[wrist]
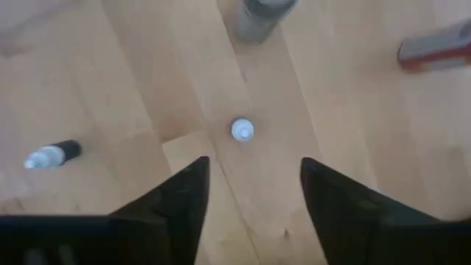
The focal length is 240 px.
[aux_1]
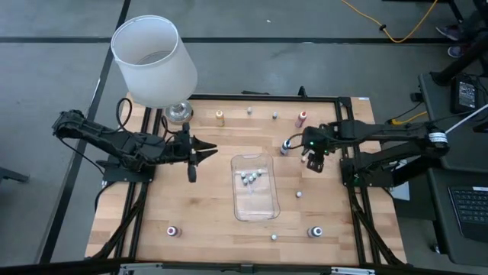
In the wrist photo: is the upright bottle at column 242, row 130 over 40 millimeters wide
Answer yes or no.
no
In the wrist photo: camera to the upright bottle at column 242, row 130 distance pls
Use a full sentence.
By my estimate, the upright bottle at column 242, row 130 is 202 millimeters from the camera.
